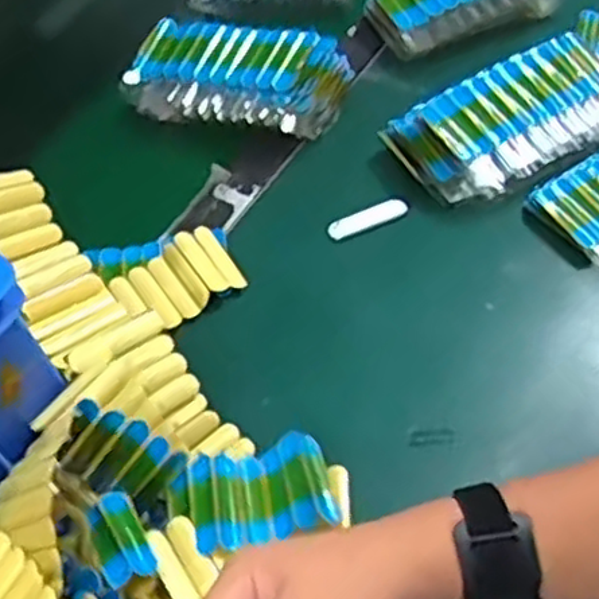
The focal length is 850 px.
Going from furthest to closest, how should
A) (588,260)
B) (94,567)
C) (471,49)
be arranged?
(471,49)
(588,260)
(94,567)

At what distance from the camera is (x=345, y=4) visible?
0.800 m

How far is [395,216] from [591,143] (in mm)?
161

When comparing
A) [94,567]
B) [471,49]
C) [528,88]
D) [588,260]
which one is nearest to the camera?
[94,567]

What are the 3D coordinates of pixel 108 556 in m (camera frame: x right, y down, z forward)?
(-0.100, 0.135, 0.451)

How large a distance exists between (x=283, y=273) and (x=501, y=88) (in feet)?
0.728

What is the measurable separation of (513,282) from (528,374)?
0.220 ft

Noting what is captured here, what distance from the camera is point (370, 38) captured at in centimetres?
76.8

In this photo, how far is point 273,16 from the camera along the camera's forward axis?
2.727 feet

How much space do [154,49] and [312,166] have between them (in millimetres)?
183

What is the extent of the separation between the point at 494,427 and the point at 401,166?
20.9 centimetres

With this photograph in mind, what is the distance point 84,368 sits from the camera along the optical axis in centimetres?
52.3

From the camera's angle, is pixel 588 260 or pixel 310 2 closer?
pixel 588 260

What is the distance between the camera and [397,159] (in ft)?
2.137

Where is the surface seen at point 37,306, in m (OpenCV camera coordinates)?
(-0.179, 0.004, 0.591)

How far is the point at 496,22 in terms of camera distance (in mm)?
718

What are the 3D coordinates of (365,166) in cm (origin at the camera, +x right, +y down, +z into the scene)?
(5.3, -10.6, 67.0)

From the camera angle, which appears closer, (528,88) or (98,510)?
(98,510)

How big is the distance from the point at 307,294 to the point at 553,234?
0.601ft

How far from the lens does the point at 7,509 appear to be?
471 millimetres

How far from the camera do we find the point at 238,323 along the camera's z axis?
24.31 inches

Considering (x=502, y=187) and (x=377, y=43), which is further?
(x=377, y=43)

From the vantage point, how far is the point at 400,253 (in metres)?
0.618
